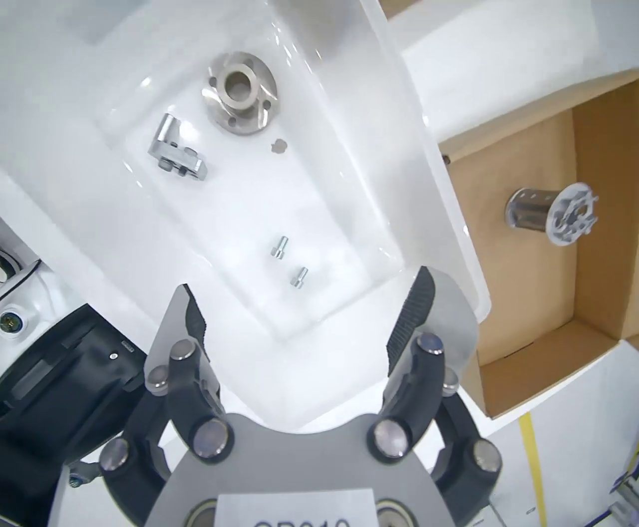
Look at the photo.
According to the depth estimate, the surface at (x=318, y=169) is 21.9 cm from the camera.
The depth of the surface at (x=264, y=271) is 24.8 cm.
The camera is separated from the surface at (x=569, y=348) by 30.1 cm.
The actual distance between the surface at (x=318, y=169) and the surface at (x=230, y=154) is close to 7.8 cm.
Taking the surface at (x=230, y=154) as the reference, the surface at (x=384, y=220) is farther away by 4.2 cm.
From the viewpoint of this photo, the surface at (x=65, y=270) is 21.5 cm away.
